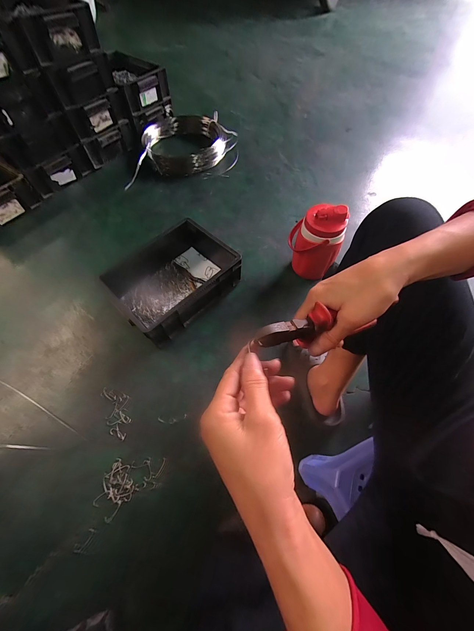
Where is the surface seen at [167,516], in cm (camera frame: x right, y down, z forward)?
(-14.1, 41.0, 50.3)

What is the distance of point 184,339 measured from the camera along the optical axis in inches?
26.76

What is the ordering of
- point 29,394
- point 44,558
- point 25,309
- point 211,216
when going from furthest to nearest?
point 211,216, point 25,309, point 29,394, point 44,558

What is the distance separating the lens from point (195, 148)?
120.2 centimetres

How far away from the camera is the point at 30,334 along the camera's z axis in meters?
0.717

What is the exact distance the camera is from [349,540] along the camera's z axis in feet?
0.952

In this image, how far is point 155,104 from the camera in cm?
115.4

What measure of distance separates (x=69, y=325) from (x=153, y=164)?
0.756 m

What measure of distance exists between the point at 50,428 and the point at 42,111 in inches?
40.24

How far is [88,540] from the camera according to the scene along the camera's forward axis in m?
0.486

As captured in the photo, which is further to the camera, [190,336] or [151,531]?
[190,336]

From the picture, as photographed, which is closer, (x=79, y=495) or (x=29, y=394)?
(x=79, y=495)

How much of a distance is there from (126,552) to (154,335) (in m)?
0.434

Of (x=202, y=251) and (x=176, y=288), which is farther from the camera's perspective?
(x=202, y=251)

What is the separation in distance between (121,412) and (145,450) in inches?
4.29

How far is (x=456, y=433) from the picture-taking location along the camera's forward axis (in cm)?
29.7

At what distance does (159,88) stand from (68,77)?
0.405 meters

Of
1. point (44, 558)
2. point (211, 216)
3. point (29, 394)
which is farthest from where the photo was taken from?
point (211, 216)

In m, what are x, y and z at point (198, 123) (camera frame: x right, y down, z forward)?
(-0.186, -0.940, 1.207)

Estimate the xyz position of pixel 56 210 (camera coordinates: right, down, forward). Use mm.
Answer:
(-713, -416, 973)

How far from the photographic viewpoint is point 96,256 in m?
0.903

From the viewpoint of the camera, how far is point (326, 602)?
0.471 feet

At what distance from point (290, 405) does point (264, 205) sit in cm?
74.7
